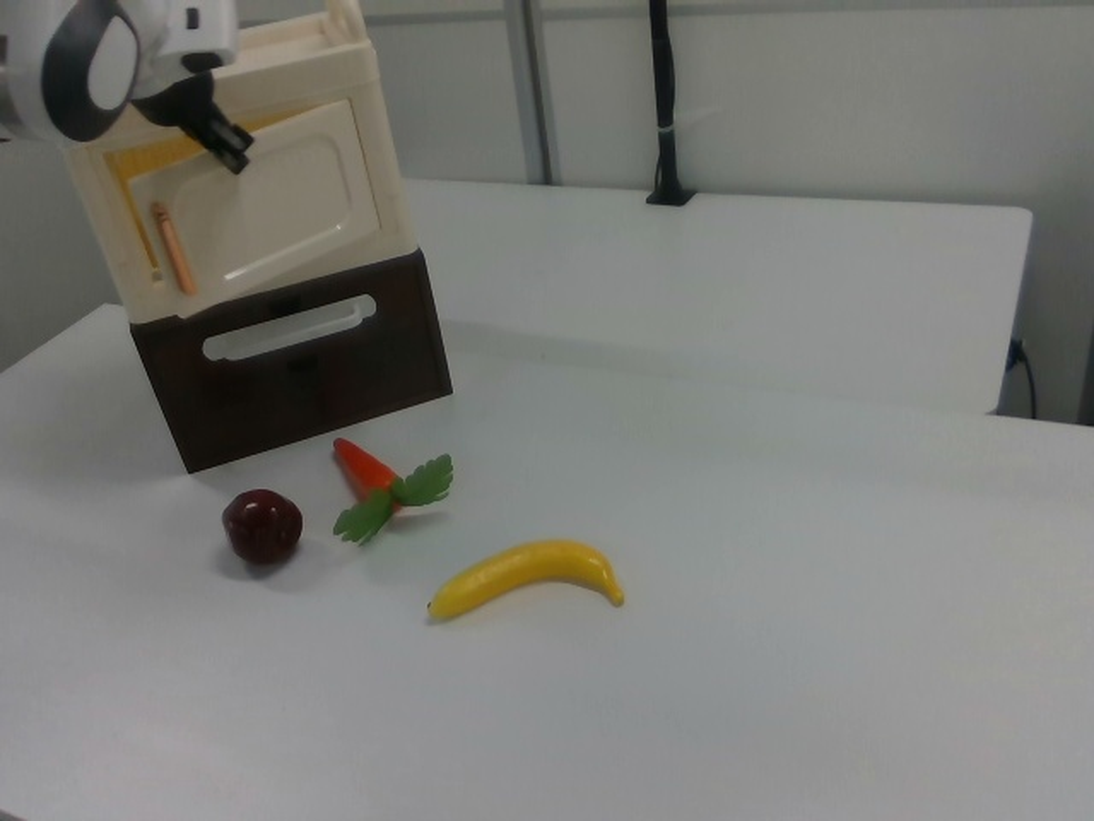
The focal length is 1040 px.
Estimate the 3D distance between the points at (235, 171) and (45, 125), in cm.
30.8
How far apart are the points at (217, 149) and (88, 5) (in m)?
0.260
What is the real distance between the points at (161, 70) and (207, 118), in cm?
8.7
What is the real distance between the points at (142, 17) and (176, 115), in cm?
11.0
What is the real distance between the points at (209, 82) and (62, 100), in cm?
20.6
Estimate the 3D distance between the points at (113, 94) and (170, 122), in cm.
15.4
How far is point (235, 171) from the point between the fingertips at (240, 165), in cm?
1.5
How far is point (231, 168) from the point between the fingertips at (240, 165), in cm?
2.0
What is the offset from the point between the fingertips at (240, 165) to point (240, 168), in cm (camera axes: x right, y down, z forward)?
0.5, 0.8, -1.8
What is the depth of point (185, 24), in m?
0.861
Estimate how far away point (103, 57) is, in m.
0.761
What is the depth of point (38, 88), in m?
0.738
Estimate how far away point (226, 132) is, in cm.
96.5
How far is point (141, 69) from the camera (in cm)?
85.4
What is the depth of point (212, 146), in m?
1.003
